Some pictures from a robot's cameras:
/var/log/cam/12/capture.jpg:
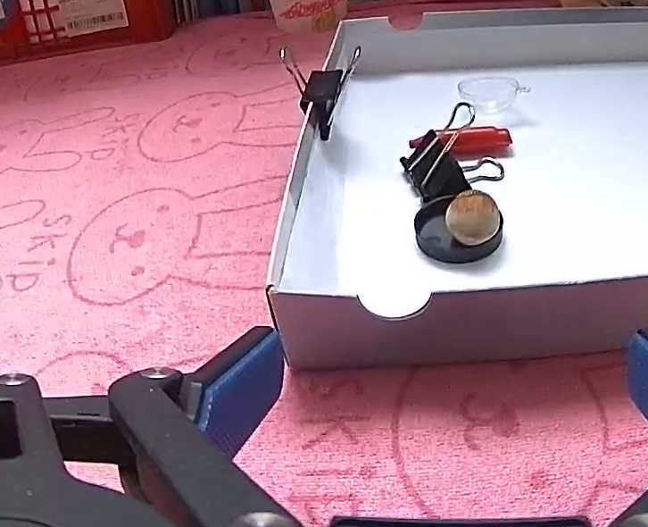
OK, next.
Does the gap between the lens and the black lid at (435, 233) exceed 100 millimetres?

yes

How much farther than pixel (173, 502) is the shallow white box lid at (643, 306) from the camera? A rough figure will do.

~106 millimetres

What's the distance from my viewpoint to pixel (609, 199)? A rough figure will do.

~255 millimetres

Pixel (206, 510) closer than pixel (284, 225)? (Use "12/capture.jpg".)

yes

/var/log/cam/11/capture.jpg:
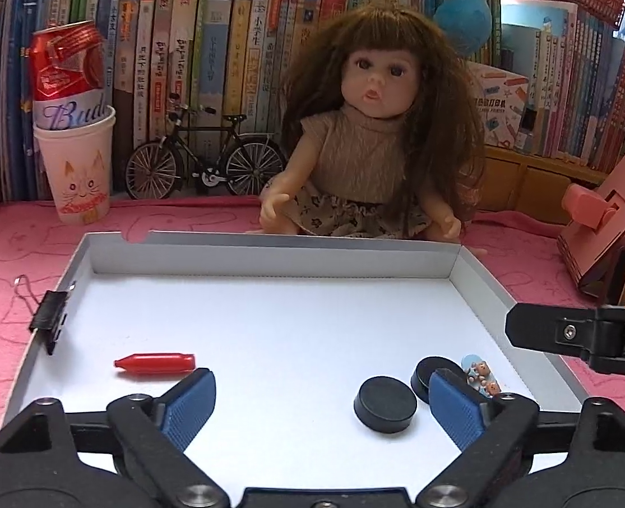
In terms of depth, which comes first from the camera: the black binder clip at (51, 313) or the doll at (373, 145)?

the black binder clip

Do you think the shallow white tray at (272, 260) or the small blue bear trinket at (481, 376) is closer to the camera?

the small blue bear trinket

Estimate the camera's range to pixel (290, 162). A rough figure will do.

~373 millimetres

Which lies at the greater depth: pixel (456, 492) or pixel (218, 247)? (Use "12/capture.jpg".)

pixel (218, 247)

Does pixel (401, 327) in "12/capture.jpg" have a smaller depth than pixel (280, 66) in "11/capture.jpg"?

yes

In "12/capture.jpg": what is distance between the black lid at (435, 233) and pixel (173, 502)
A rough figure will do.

~186 millimetres

